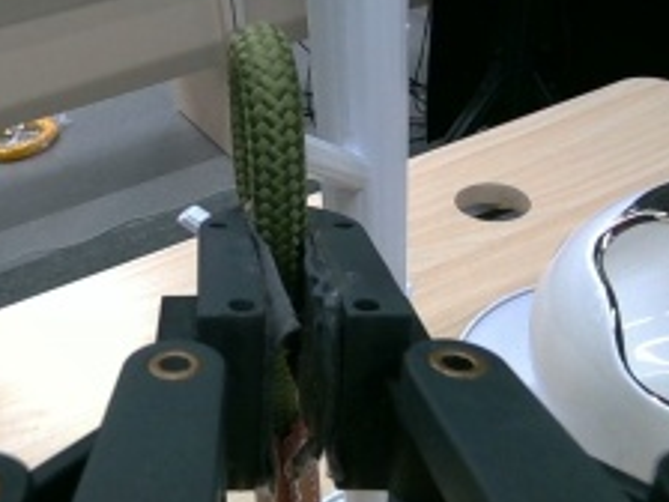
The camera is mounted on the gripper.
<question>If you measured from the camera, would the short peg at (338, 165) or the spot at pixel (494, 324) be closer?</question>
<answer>The short peg at (338, 165) is the nearer one.</answer>
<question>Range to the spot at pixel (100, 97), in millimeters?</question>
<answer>1498 mm or so.</answer>
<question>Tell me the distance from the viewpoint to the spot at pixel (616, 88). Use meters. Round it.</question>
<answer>0.62 m or so.</answer>
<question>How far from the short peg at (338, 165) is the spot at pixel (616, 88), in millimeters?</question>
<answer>roughly 556 mm</answer>
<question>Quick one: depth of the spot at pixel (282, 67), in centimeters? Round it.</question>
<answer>10 cm, roughly.</answer>
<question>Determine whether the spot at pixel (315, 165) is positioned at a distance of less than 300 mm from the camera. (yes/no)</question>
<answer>Yes</answer>
